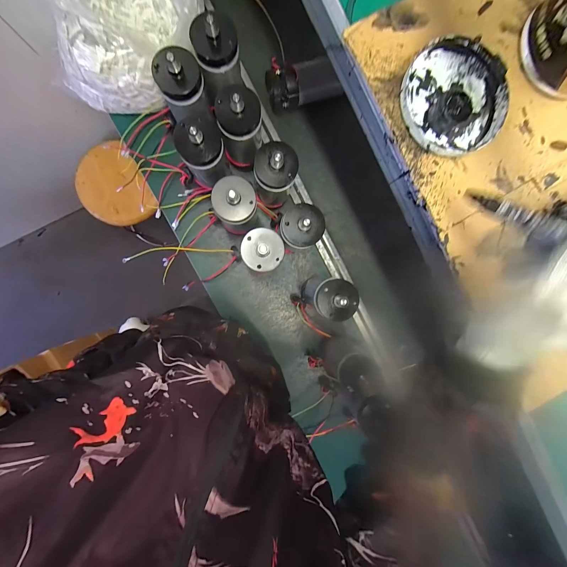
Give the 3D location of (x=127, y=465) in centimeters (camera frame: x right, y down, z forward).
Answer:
(-10.9, 12.6, 19.1)

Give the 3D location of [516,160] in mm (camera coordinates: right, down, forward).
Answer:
(281, -149, 331)

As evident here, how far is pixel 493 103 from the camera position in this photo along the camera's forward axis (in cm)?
32.3

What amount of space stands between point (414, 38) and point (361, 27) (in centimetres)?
6.1

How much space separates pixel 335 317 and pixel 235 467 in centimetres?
32.1

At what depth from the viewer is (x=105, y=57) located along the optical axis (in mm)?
543

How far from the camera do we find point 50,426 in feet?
0.64

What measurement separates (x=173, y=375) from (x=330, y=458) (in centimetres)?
58.3

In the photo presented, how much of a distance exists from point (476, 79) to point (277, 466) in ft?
1.57

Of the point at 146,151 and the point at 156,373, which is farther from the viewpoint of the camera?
the point at 146,151

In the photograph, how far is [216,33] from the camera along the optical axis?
46.7 cm

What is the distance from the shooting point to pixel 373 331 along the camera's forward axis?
726mm

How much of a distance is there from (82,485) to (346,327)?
0.64 meters

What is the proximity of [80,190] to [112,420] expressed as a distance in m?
1.01

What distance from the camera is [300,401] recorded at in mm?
743

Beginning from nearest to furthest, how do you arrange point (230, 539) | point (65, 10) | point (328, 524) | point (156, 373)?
1. point (230, 539)
2. point (328, 524)
3. point (156, 373)
4. point (65, 10)

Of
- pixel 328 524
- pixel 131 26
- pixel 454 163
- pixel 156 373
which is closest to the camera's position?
pixel 328 524

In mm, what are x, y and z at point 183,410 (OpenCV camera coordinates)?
(-89, 113, 245)

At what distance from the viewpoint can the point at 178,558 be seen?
0.17 metres

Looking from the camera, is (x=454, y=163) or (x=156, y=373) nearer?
(x=156, y=373)

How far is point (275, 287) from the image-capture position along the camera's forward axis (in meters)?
0.72

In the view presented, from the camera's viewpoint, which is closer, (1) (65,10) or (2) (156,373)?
(2) (156,373)

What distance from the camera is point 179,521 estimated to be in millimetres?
189
